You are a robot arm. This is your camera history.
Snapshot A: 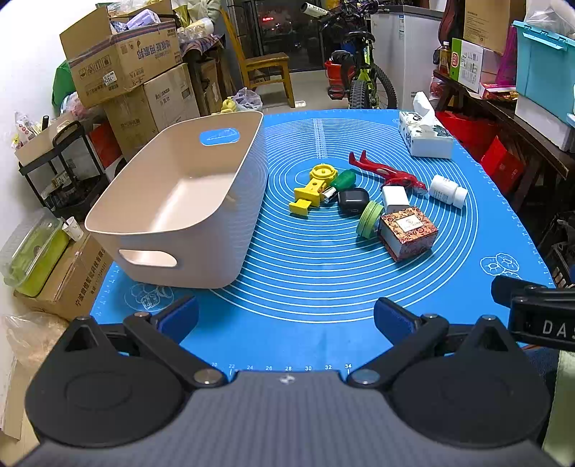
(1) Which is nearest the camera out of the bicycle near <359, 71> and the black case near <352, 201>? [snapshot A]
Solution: the black case
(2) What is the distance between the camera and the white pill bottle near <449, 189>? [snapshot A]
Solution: 36.0 cm
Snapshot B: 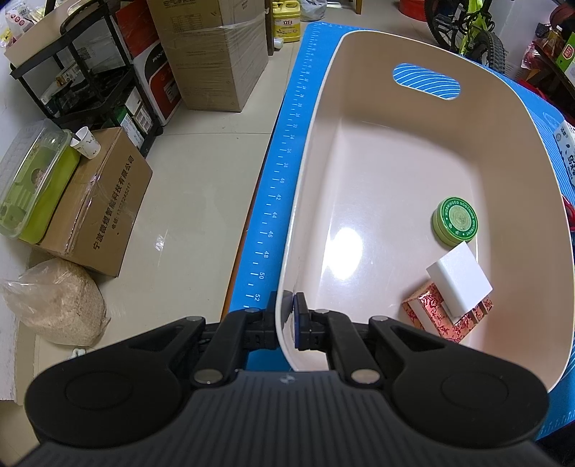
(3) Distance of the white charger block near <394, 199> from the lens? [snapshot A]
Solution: 37.0 cm
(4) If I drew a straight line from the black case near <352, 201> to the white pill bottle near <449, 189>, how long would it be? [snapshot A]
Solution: 15.9 cm
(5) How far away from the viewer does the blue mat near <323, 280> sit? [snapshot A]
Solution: 31.7 cm
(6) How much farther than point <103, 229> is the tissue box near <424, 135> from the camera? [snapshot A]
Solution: 15.3 cm
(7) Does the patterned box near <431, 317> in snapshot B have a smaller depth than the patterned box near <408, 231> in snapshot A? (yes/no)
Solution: yes
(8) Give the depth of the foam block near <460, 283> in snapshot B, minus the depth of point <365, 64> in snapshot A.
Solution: -80.0 cm
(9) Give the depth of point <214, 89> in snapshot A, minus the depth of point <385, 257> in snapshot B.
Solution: 131.5 cm
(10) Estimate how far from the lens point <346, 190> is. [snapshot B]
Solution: 26.0 cm
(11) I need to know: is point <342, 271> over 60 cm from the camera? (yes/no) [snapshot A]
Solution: no
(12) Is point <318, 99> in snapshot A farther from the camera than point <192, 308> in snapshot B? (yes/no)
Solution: yes
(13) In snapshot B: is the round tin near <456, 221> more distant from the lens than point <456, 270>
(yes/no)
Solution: yes
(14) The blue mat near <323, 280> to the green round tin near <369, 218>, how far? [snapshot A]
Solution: 9.5 cm
